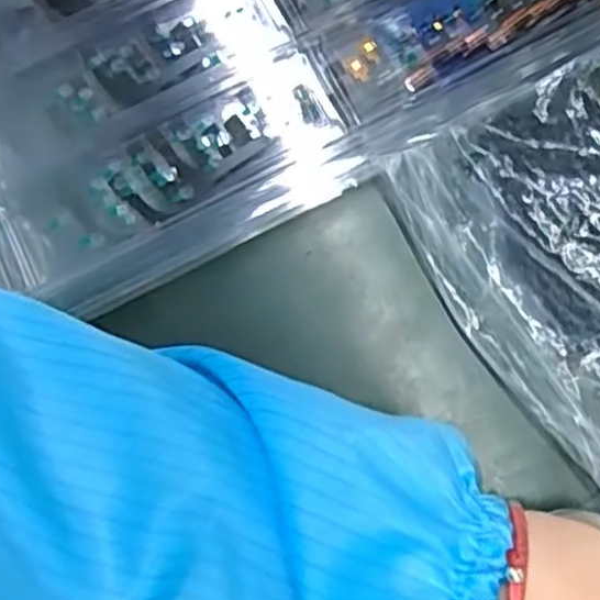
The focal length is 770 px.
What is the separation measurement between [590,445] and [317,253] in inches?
4.51

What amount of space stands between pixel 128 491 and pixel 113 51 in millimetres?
155

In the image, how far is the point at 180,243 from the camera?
0.280 m

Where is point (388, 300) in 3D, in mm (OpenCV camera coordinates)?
(33, -1, 278)

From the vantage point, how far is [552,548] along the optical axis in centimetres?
22.9

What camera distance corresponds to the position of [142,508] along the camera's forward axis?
0.215 metres

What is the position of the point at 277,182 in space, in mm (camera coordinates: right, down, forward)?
(-7, -43, 272)

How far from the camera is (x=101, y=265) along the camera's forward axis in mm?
280

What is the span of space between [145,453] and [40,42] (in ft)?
0.535

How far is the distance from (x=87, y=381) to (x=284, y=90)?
118 millimetres

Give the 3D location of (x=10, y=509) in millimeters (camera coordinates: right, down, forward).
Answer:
(-71, 51, 207)

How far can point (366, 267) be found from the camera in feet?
0.913

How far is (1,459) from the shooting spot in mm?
211

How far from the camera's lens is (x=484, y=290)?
0.883 ft

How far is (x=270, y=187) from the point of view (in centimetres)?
27.3

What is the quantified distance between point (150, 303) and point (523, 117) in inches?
6.06

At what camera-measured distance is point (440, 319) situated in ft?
0.895

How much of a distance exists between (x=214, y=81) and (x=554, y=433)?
0.552 ft
